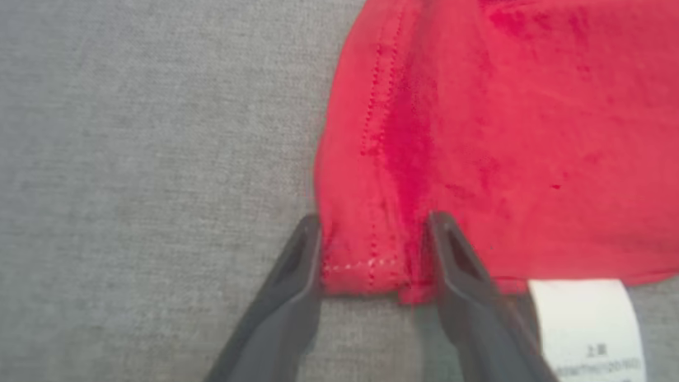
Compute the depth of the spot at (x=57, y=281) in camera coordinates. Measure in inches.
4.0 inches
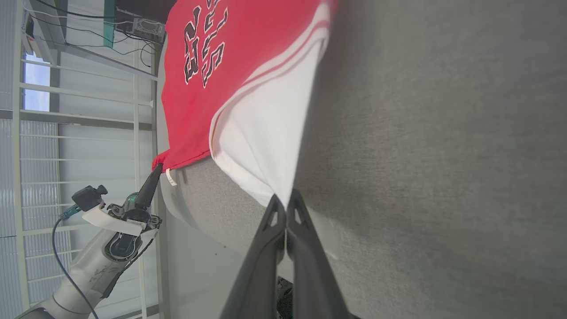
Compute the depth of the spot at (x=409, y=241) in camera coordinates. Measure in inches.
3.9 inches
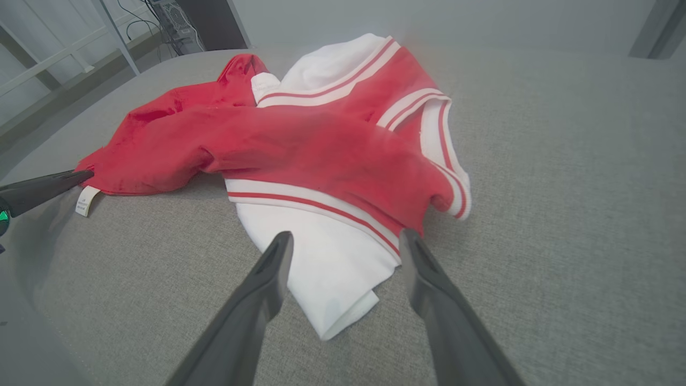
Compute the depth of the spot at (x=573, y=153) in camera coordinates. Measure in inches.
7.4 inches
